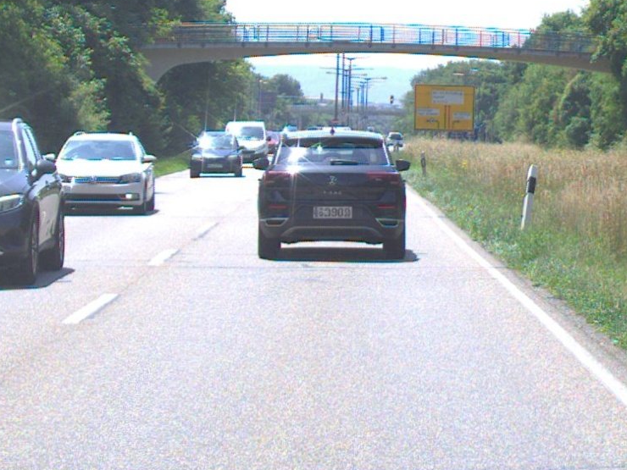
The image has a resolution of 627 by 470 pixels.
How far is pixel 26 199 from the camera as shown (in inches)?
1142

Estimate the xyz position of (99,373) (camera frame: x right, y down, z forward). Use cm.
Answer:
(-134, 86, 1829)

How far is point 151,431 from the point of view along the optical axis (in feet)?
48.5

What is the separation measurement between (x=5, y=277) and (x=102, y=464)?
16.5 metres

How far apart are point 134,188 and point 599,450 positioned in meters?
39.1

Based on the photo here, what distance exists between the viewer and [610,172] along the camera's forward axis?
47.6m

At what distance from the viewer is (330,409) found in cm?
1596

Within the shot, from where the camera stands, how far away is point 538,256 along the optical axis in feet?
110

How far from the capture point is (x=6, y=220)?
2894cm

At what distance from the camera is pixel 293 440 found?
565 inches

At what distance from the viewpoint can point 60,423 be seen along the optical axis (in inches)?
599

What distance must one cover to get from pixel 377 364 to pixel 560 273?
10941mm

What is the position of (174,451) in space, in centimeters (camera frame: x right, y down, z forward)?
(-66, 103, 1387)

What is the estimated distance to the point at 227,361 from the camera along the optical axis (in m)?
19.4

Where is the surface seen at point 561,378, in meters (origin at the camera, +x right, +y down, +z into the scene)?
(1.53, 0.89, 17.95)
